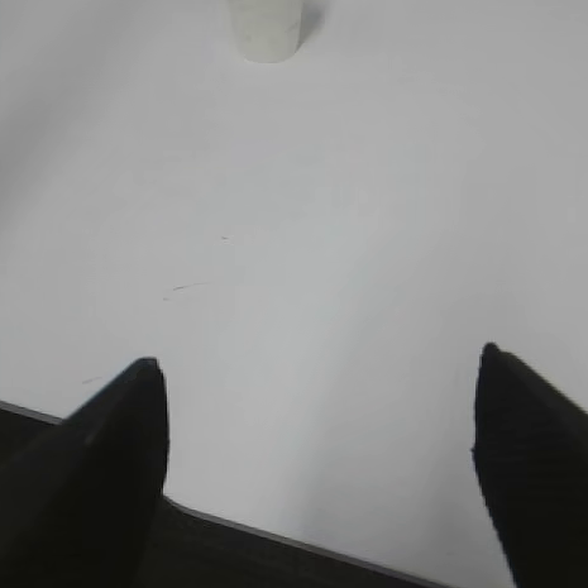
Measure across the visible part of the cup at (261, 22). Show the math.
Actual size: about 5.6 cm
Edges: (232, 22), (301, 22)
Size in the image = 301 - 232 = 69 px
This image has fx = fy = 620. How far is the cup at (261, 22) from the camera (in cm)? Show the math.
Distance from the camera = focal length * actual size / size in the image = 620 * 5.6 / 69 = 50.3 cm
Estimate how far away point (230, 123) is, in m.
0.472
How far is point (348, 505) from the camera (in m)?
0.315
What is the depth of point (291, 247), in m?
0.407
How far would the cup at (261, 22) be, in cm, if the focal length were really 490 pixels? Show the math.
Distance from the camera = focal length * actual size / size in the image = 490 * 5.6 / 69 = 39.8 cm
